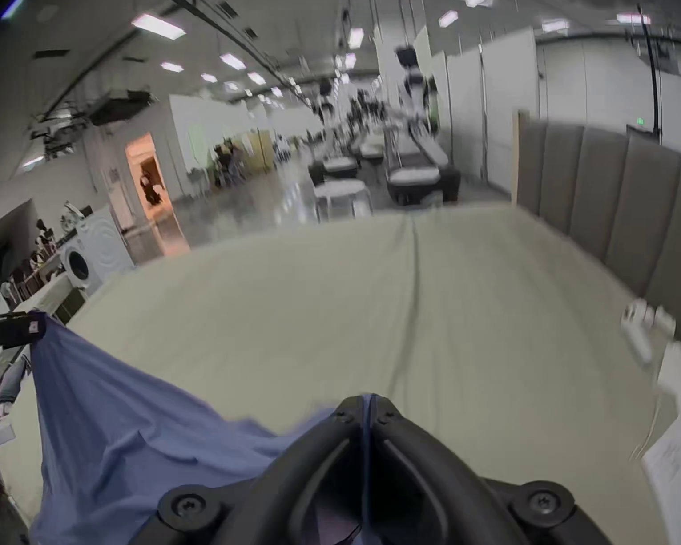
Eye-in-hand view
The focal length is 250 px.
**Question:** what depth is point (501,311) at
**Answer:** 14.8 in

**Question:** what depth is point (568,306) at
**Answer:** 13.5 in

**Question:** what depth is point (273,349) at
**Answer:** 15.9 in

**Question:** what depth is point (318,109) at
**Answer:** 123.1 in

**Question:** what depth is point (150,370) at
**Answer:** 15.4 in

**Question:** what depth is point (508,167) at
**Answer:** 86.9 in

